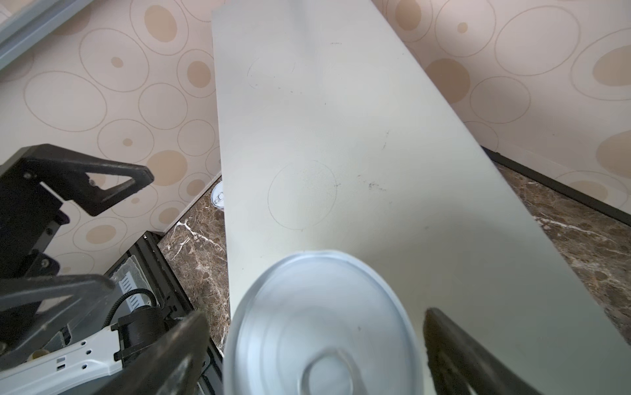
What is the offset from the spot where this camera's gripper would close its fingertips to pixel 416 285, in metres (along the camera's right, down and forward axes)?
(0.064, 0.002, 0.043)

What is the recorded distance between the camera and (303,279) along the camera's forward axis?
0.094 metres

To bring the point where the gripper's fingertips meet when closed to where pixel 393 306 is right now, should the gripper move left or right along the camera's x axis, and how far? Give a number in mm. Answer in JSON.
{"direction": "right", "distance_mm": 31}

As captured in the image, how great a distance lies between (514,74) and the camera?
1.327ft

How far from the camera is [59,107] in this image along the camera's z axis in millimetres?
406

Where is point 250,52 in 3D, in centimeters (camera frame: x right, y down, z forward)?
(-8.1, -16.8, 27.9)

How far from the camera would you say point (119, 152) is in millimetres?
511

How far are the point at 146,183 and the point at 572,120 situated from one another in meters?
0.654

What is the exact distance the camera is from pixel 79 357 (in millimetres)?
349

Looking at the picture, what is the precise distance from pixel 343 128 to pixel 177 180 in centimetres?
62.4

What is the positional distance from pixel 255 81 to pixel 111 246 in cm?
66.2

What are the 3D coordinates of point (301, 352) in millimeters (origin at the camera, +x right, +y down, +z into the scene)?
(-5, 56, 84)

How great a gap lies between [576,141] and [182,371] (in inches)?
25.44

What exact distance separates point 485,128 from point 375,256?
543mm

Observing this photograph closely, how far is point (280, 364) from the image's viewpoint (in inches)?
3.33

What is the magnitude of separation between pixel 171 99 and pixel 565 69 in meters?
0.767

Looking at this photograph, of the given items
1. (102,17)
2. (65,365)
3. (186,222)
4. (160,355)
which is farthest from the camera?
(186,222)

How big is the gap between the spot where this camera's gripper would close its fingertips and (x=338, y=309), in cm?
1.5

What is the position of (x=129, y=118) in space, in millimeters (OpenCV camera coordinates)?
(-413, -160, 491)

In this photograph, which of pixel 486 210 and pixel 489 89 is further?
pixel 489 89

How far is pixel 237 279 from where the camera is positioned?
166 mm

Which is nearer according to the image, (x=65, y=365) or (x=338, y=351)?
(x=338, y=351)

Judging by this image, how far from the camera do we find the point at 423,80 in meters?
0.198

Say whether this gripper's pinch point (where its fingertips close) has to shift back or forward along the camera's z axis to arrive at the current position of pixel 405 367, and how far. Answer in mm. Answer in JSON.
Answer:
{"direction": "back", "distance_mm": 17}

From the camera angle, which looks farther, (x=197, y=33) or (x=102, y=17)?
(x=197, y=33)

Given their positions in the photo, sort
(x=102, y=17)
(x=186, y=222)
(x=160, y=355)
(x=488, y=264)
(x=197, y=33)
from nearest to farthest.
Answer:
(x=160, y=355), (x=488, y=264), (x=102, y=17), (x=197, y=33), (x=186, y=222)

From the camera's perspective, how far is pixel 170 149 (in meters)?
0.591
